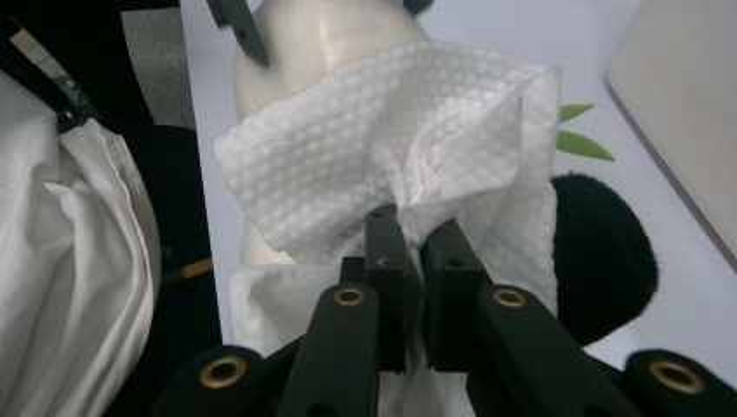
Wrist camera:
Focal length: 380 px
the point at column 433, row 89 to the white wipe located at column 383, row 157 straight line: 24 mm
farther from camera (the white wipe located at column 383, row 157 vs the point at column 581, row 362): the white wipe located at column 383, row 157
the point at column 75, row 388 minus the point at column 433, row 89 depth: 164 mm
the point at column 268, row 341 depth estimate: 97 mm
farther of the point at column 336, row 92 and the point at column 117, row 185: the point at column 117, row 185
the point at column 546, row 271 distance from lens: 97 mm
